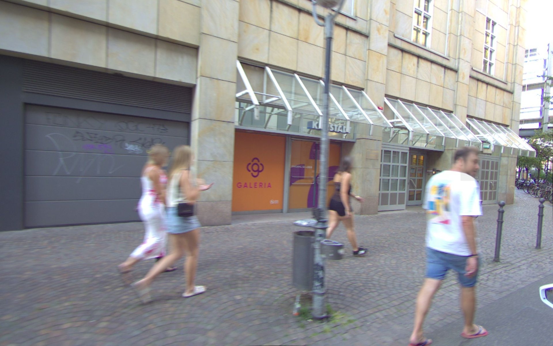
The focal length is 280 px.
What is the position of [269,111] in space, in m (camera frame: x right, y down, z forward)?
(-0.29, -1.86, 8.66)

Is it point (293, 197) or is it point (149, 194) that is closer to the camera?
point (149, 194)

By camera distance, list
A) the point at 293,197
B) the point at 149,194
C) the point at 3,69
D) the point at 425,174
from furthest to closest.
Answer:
1. the point at 293,197
2. the point at 3,69
3. the point at 149,194
4. the point at 425,174

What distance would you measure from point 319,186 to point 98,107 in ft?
17.3

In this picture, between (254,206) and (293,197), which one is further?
(293,197)

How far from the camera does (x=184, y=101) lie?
22.0 feet

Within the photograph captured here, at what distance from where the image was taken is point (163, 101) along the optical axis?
6.54 metres

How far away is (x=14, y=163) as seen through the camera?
5.27 meters

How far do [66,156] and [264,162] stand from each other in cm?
470

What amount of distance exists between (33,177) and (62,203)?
0.67 m

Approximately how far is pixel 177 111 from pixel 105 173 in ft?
6.66

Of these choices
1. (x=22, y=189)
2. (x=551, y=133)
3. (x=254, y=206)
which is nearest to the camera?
(x=22, y=189)

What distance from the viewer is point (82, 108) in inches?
227

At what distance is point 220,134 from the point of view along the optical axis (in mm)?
6545

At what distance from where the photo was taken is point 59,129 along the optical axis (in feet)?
18.5

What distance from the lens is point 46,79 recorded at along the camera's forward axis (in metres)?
5.36

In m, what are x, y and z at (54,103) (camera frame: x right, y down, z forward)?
(-4.35, -1.34, 5.50)

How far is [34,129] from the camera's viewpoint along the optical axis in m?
5.46

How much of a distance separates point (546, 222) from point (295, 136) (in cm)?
866

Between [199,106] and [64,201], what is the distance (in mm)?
3303

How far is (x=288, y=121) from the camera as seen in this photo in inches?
247

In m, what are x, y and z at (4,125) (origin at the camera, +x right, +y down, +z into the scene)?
(-4.97, -0.86, 5.15)

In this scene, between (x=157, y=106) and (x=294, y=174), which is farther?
(x=294, y=174)
